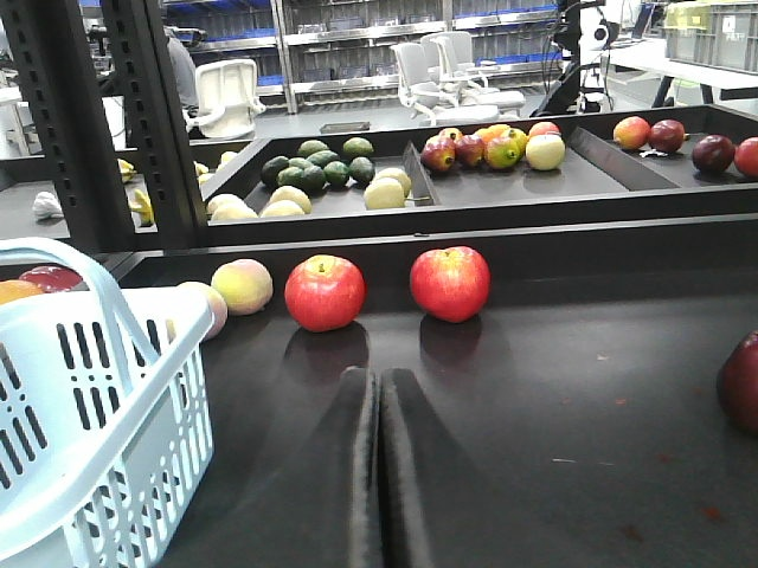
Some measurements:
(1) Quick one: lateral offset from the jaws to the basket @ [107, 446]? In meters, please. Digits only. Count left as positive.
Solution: +0.145
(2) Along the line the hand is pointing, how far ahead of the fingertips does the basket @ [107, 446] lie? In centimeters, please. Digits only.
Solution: 16.7
